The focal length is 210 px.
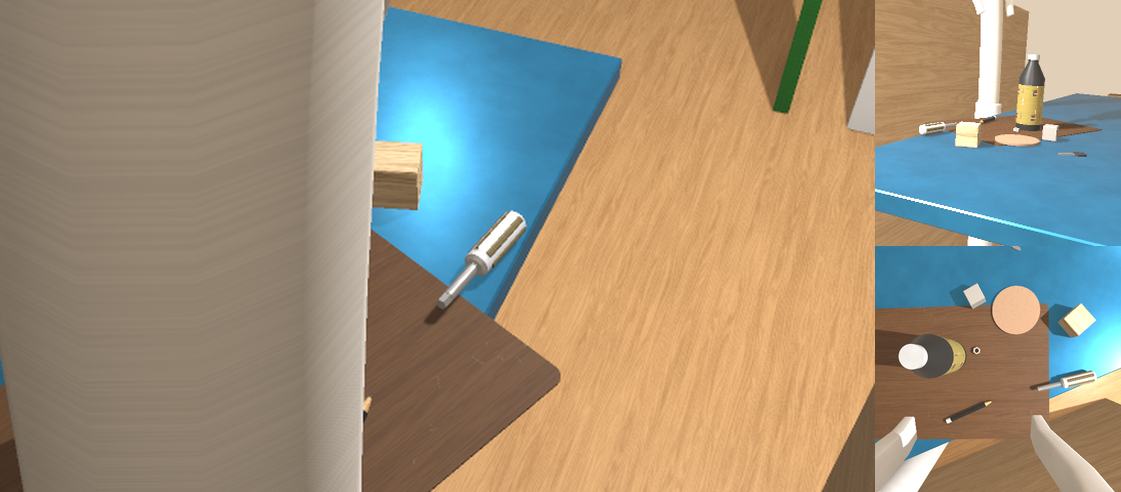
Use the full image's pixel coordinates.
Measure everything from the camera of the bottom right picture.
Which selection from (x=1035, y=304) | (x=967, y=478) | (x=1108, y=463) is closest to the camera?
(x=1035, y=304)

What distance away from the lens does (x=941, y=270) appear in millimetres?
419

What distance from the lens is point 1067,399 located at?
4.107 ft

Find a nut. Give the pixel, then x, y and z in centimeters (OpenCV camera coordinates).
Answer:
(975, 352), at (-4.6, -3.4, 41.9)

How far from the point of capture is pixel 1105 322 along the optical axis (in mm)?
417

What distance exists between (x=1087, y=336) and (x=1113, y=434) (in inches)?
24.53

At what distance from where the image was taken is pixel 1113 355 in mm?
421

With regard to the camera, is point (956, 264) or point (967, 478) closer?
point (956, 264)

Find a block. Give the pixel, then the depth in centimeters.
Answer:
[974, 295], 38.8 centimeters

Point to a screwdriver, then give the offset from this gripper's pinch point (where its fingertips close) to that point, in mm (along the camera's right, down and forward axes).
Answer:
[1071,380], offset (161, -21, 245)

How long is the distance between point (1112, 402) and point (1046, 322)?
0.941 metres

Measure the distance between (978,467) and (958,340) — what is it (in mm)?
871

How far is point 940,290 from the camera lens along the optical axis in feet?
1.384

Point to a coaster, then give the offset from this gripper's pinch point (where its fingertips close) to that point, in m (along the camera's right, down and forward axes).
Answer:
(1016, 310), offset (0.054, -0.161, 0.257)

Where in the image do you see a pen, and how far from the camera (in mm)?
(967, 411), 425 mm

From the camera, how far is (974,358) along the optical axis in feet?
1.402

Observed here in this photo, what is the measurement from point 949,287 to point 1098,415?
977mm

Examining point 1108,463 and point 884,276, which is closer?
point 884,276

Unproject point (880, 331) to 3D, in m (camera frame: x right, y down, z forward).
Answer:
(-0.244, -0.077, 0.429)

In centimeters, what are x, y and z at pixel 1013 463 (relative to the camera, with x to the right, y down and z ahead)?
(7.0, 44.1, 97.2)

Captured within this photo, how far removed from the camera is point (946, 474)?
1.156m

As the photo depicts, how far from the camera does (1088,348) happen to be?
1.383 feet

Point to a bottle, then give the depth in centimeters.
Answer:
[932, 355], 26.8 centimeters
